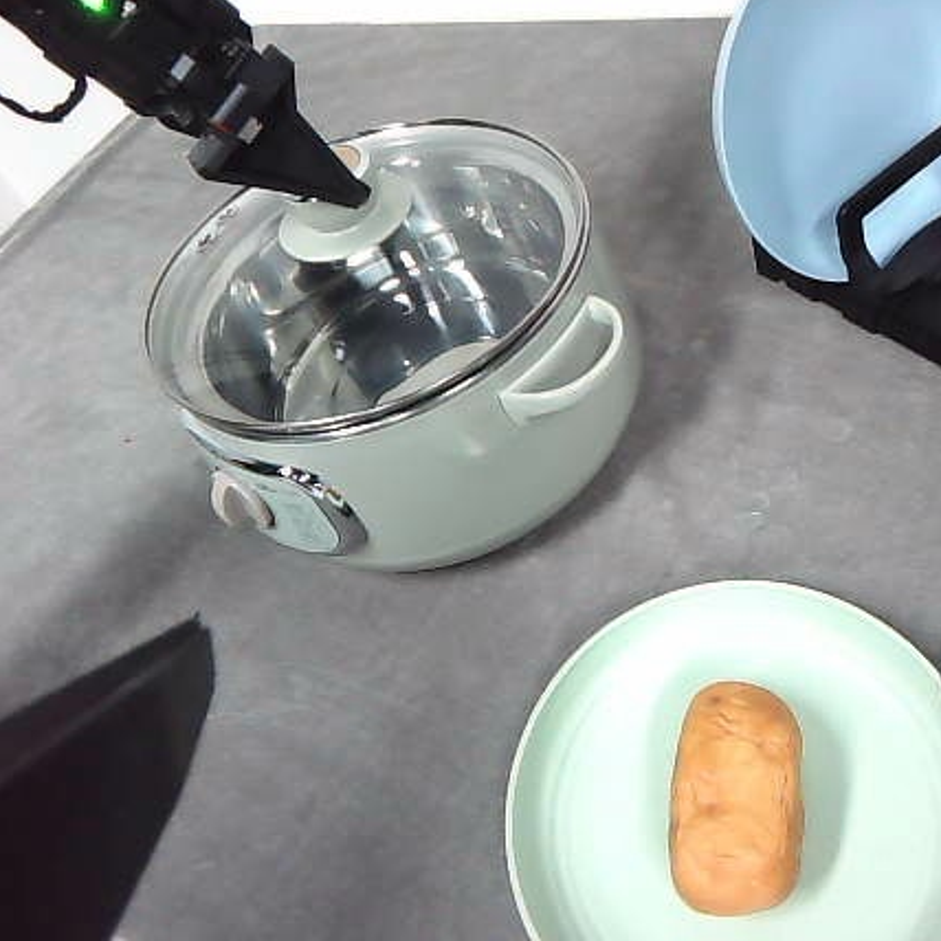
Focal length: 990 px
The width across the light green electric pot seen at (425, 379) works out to 0.224 meters.
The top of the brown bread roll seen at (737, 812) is 0.051 meters above the table.
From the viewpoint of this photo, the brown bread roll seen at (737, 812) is 0.384 meters away.
